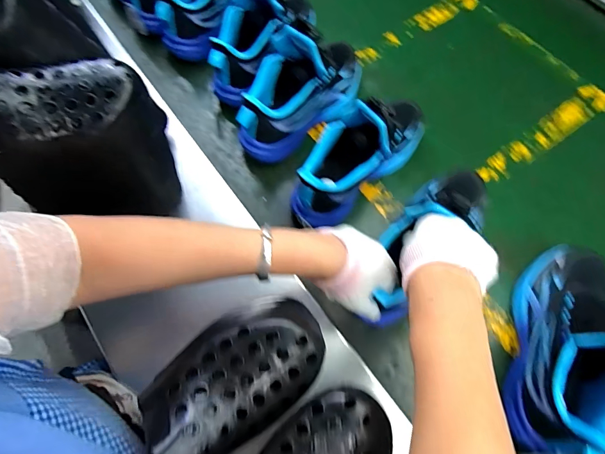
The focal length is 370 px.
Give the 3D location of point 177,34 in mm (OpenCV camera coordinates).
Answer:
(-210, -322, 619)

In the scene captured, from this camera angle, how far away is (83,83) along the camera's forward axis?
13.09 inches

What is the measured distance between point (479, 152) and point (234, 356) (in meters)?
0.659

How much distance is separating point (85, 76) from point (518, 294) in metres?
0.541

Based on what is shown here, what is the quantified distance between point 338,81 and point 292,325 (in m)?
0.422

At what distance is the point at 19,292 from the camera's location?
0.243 meters

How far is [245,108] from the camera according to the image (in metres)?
0.468

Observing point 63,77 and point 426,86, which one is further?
point 426,86

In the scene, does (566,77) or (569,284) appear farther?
(566,77)

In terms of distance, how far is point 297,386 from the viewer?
0.928 ft

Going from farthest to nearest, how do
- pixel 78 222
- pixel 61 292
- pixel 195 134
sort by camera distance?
1. pixel 195 134
2. pixel 78 222
3. pixel 61 292

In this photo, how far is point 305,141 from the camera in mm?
607

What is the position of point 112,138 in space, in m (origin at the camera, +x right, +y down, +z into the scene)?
(-0.181, -0.084, 0.352)

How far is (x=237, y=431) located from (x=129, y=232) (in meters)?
0.175

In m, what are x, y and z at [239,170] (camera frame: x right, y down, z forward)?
(-0.097, -0.087, 0.567)

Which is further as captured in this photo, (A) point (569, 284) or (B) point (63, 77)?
(A) point (569, 284)

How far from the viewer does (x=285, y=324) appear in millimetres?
296

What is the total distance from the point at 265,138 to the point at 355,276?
0.276m

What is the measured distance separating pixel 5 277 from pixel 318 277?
0.234 meters

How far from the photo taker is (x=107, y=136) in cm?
34.7

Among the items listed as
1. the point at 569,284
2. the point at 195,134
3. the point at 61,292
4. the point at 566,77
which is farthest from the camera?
the point at 566,77

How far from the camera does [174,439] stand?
250 mm

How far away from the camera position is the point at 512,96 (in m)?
0.695
